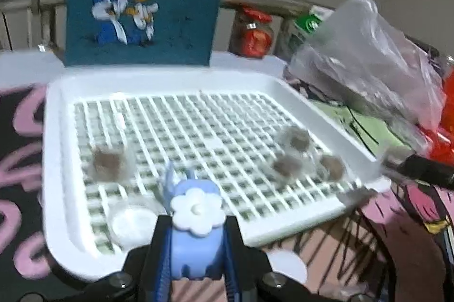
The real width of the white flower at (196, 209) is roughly 0.019 m.
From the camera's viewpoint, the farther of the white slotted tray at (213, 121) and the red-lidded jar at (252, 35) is the red-lidded jar.
